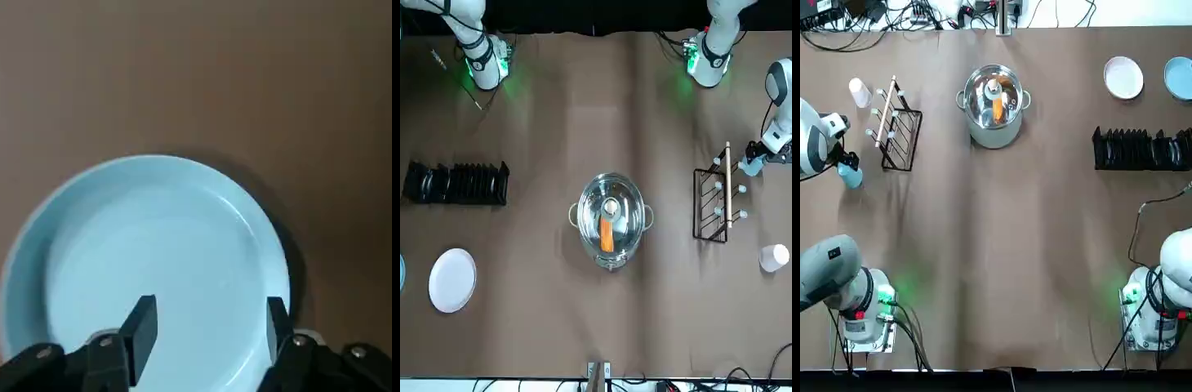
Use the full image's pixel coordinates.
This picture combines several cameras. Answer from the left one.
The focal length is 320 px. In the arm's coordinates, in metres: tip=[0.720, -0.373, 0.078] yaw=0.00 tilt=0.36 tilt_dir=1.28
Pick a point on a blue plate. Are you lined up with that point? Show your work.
Blue plate: pixel (145, 261)
Going straight down, the gripper lands at: (208, 297)
Offset right in the image ≈ -0.045 m
Offset up in the image ≈ 0.024 m
Image right, in the arm's axes = (cos(yaw), sin(yaw)) = (cos(0.00), sin(0.00)) = (1.000, 0.000)
Image up, in the arm's axes = (-sin(yaw), cos(yaw)) = (0.000, 1.000)
Move = offset right · image right + offset up · image up = -0.045 · (1.000, 0.000) + 0.024 · (0.000, 1.000) = (-0.045, 0.024) m
New position = tip + move = (0.720, -0.373) + (-0.045, 0.024) = (0.675, -0.349) m
Length of the move = √((-0.045)² + 0.024²) = 0.051 m
Lined up (within 0.02 m)? 0.051 ≥ 0.02, so no
